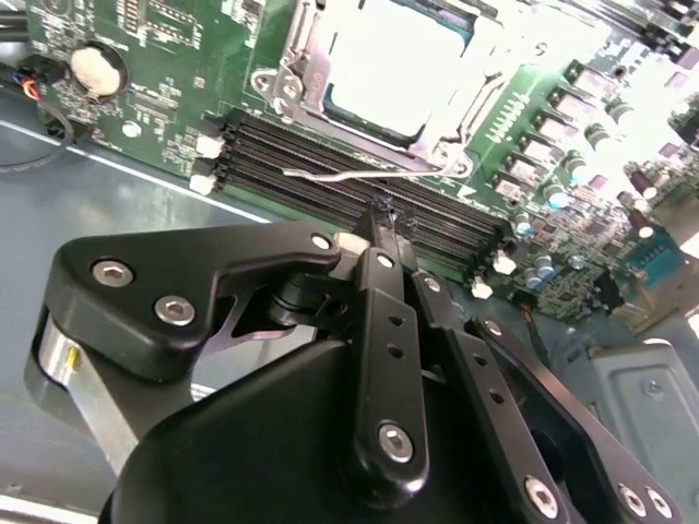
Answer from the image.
Prompt: dist the point at (646, 391) to the point at (230, 408)? I need it in centimeters. No need to be exact.
Response: About 19 cm

Prompt: Let me know the depth of the point at (652, 369). I need it in centimeters. No need to be exact.
Response: About 18 cm

Prompt: What is the range offset of the point at (258, 282) behind the point at (230, 408)? I need it in centimeters. No need to be exact.
Response: About 3 cm

Prompt: What's farther from the viewpoint: the point at (646, 391) or the point at (346, 298)?
Response: The point at (646, 391)

Prompt: how far apart the point at (258, 282) and the point at (346, 298)
I need it in centimeters. No need to be exact.
Response: About 3 cm

Prompt: What distance is there between the point at (320, 241) and the point at (652, 369)? I need it in centimeters. No need to be exact.
Response: About 16 cm

